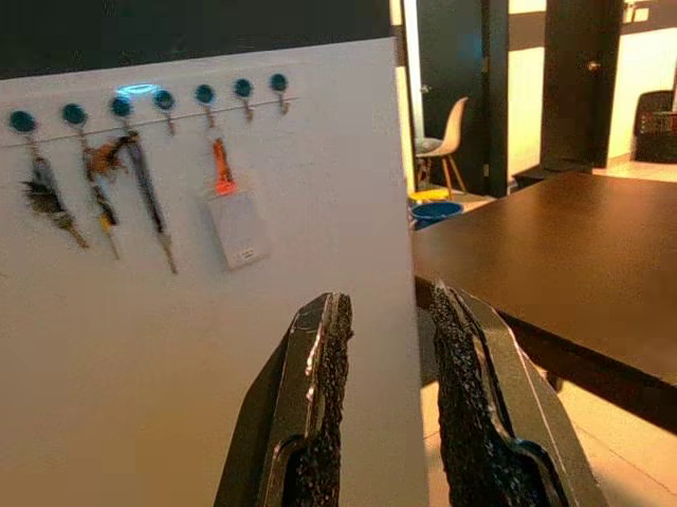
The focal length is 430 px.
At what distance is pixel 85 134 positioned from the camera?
401 millimetres

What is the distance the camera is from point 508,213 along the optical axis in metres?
0.90

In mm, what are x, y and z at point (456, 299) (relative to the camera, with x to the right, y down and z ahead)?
(27, 11, 99)

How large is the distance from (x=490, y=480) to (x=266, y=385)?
0.135 ft

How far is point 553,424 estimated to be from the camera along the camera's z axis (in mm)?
67

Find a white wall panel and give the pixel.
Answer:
(189, 349)

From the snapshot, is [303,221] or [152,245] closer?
[152,245]

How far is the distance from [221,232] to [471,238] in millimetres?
508

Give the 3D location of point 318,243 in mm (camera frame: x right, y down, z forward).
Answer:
(-29, -9, 546)

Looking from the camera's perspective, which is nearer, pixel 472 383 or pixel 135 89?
pixel 472 383

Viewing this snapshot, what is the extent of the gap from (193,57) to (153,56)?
0.04m

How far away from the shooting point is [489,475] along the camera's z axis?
0.07 m

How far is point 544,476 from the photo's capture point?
60mm

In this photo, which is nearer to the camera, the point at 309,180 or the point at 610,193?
the point at 309,180

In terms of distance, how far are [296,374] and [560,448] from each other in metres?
0.04

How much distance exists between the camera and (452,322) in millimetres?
95

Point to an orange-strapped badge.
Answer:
[235,227]

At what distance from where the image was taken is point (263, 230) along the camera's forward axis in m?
0.51

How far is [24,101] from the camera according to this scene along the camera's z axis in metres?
0.38
